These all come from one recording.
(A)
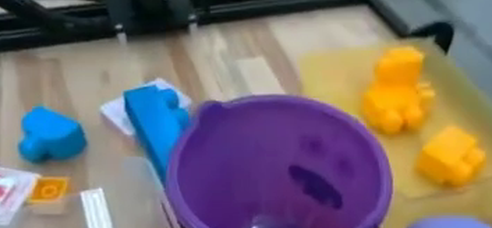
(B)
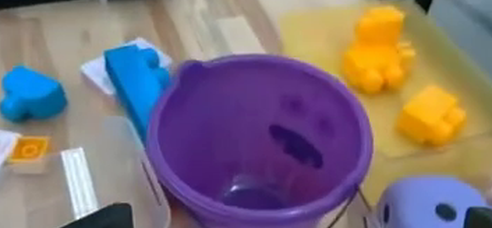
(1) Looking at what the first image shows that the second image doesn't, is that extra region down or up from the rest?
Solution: up
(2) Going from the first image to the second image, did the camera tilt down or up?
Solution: down
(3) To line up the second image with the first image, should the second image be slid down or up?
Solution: down
